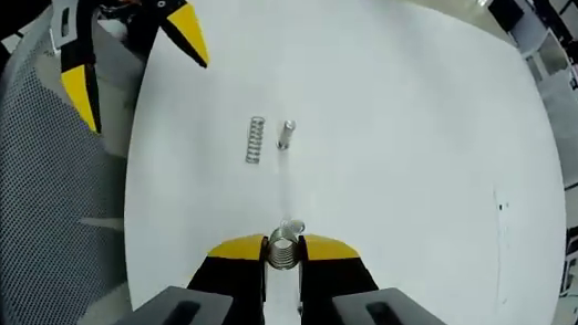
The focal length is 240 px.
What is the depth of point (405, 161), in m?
0.275
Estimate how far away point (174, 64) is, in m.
0.298
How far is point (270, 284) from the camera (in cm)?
20.7
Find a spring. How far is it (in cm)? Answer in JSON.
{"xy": [257, 124], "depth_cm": 27.2}
